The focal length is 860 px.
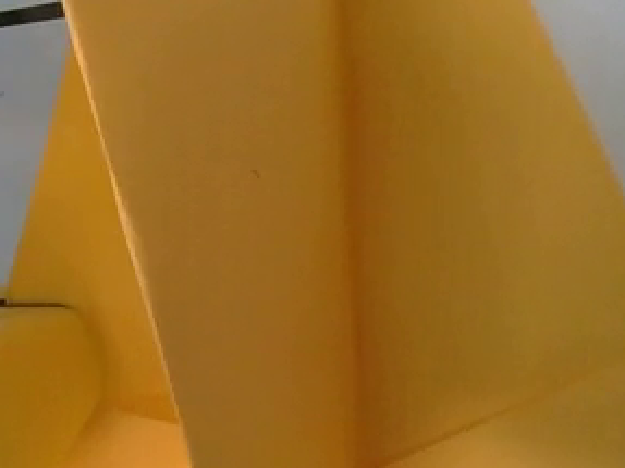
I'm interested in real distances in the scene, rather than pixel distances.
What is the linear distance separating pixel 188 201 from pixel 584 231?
0.05 meters

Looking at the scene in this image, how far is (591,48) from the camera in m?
0.12

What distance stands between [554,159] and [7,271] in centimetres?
14.5

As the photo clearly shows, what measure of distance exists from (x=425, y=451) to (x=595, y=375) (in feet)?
0.09

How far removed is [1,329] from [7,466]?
0.062ft

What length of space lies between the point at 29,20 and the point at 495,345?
146 mm

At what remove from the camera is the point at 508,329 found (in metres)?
0.12

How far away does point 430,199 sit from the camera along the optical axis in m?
0.13

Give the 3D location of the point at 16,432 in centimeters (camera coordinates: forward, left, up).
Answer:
(11.3, 4.1, -2.7)

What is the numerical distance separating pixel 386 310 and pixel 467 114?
32mm

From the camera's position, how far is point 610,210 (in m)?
0.12

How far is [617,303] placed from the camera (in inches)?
4.50

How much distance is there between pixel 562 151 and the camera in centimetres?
12.1

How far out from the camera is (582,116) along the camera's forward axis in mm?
120

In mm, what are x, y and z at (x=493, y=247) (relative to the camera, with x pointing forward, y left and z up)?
(126, -25, -2)

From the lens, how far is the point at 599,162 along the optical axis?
118mm

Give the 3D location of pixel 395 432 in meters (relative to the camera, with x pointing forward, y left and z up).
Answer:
(0.134, -0.013, -0.031)

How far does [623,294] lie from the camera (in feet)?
0.37
